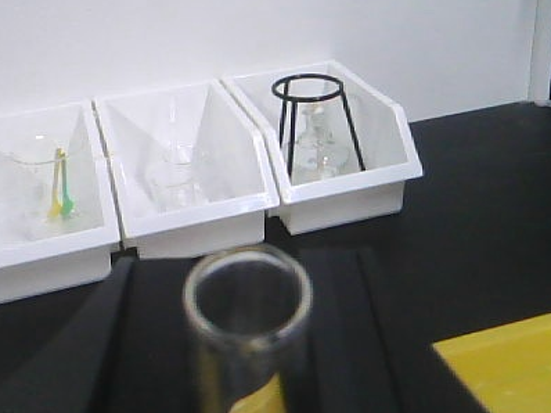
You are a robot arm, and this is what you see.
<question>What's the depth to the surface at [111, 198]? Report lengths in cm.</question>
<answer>64.5 cm</answer>
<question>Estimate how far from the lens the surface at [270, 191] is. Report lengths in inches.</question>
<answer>26.9 in</answer>
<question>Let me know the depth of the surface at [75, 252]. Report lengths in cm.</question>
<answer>63.6 cm</answer>
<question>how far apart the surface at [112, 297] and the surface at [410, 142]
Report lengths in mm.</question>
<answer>656 mm</answer>
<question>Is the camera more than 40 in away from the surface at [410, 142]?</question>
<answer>no</answer>
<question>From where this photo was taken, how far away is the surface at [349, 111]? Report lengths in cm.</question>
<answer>78.5 cm</answer>
